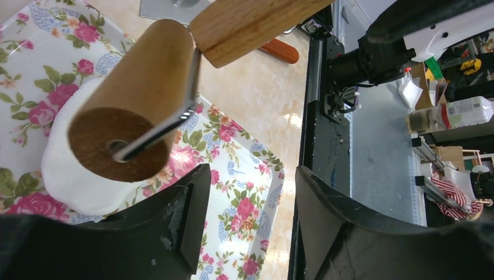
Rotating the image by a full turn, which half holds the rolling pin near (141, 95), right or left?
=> Left
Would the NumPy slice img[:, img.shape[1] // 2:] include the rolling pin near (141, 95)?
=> No
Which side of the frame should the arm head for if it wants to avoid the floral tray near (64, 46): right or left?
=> Right
